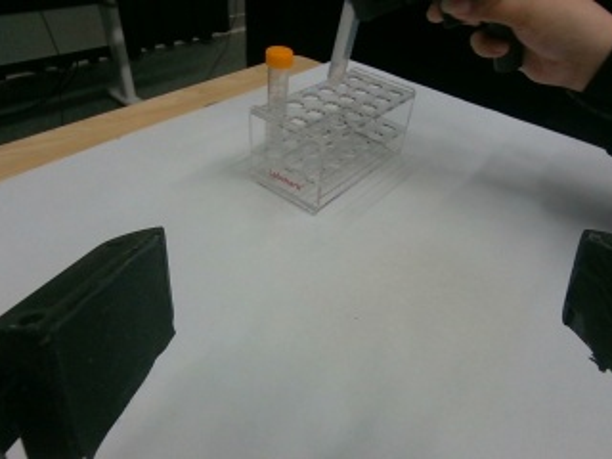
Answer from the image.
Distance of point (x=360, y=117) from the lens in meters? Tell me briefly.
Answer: Its depth is about 0.4m.
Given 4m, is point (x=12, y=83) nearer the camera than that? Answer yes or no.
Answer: yes
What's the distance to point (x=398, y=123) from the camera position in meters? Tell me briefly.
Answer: It's 0.5m away.
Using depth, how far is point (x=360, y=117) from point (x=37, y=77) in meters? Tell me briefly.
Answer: ~2.1m
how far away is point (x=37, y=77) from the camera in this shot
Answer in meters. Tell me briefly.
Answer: Around 1.9m.
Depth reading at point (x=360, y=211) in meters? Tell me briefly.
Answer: Roughly 0.4m from the viewpoint.
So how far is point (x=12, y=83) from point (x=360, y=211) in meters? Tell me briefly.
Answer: 2.1m
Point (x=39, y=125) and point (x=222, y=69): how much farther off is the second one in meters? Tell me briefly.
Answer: Around 0.6m, I think.
